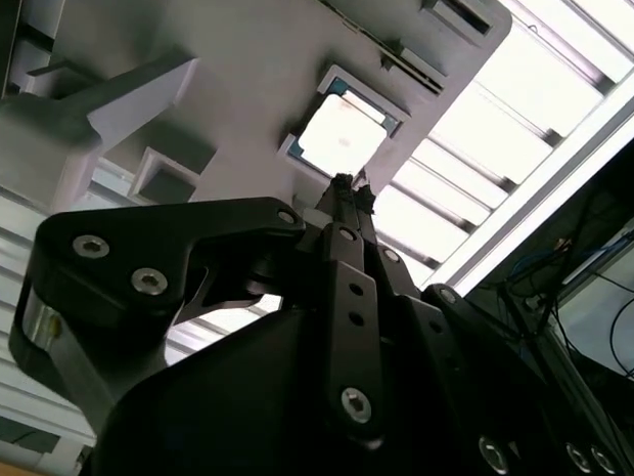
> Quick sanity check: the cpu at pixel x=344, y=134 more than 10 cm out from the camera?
yes
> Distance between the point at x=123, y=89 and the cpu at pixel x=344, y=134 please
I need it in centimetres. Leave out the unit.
12.6
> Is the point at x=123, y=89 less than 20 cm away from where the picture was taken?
yes
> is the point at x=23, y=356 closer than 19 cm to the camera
yes
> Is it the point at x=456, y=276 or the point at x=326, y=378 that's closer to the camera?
point at x=326, y=378
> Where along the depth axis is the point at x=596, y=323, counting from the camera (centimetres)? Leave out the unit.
128.5
